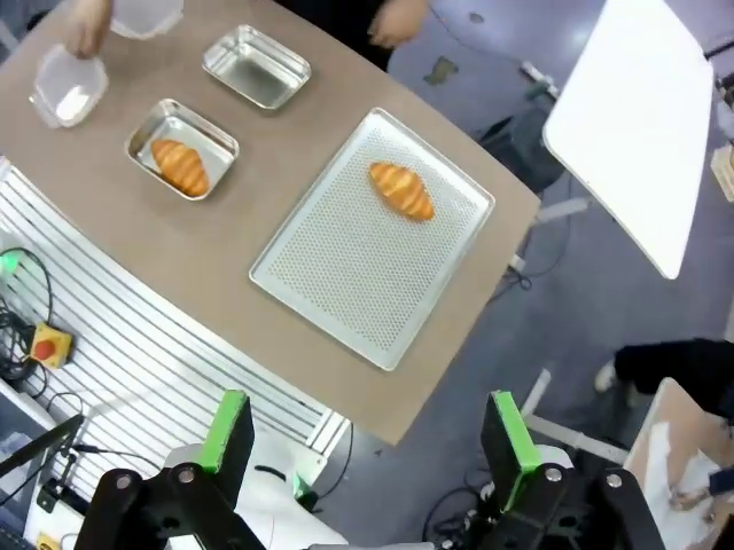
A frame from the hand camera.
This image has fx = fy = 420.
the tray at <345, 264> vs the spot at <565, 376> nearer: The tray at <345, 264>
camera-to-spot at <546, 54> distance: 1953 mm
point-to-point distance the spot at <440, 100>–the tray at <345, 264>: 1364 mm
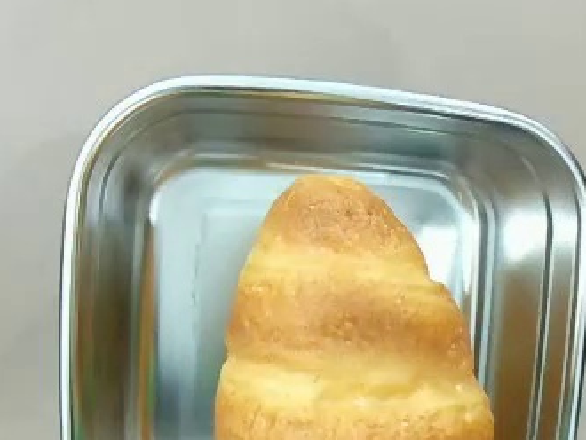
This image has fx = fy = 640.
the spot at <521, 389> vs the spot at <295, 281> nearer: The spot at <295, 281>
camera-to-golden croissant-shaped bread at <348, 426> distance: 96 mm
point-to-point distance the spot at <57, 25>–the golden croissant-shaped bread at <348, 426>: 159 mm
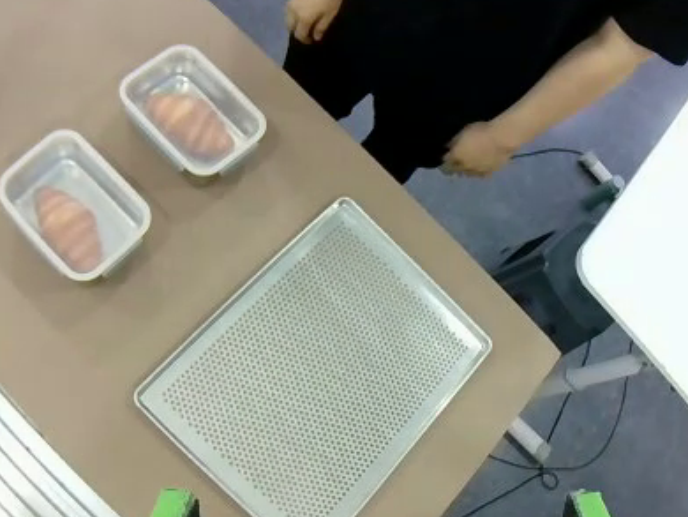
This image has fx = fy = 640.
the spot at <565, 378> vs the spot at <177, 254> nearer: The spot at <177, 254>
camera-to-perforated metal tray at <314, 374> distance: 820 mm
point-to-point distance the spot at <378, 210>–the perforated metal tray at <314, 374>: 258 mm
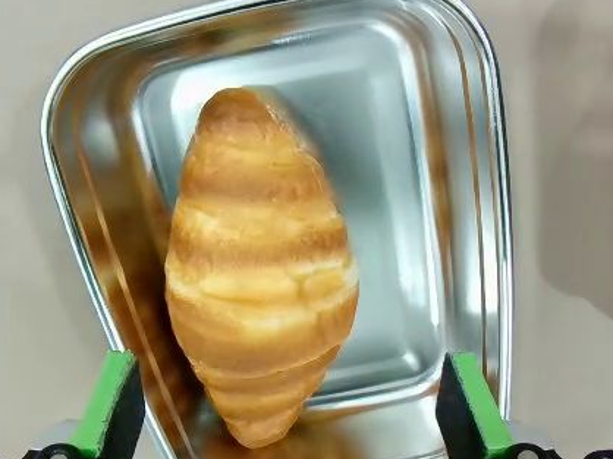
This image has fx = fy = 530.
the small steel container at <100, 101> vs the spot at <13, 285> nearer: The small steel container at <100, 101>
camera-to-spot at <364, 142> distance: 193 mm
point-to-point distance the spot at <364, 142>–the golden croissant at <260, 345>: 82 mm
